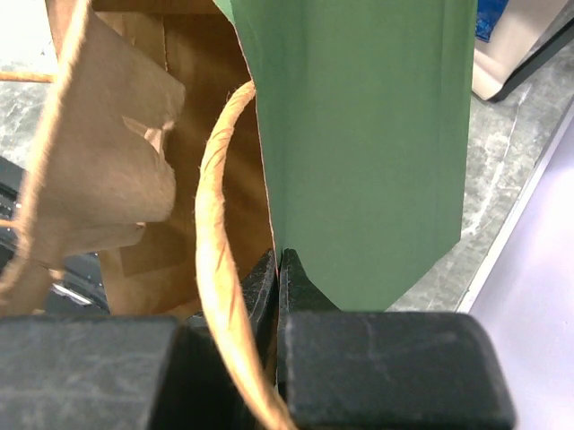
How far away does the point at (141,348) sit from the point where this was shot (cm)? No need to be exact. Answer: approx. 3 centimeters
What's the length of the vector from the point at (292,221) to the point at (496,159) (cm)? No need to be exact. Answer: approx. 41 centimeters
Distance of the point at (44,274) relative to the point at (67,135) (cm)? No need to be exact. Answer: approx. 4 centimeters
dist the point at (141,348) to the point at (13,279) (cm)? No need to be exact. Answer: approx. 9 centimeters
ok so the point at (44,274) and the point at (292,221), which one is further away from the camera in this shot Answer: the point at (292,221)
Looking at this photo, what's the depth of the point at (496,159) (cm)? No need to be exact. Answer: approx. 46 centimeters
Compare the point at (495,253) with the point at (67,135): which one is closer to the camera? Answer: the point at (67,135)
The point at (13,279) is less than 24 centimeters from camera, true? Answer: yes
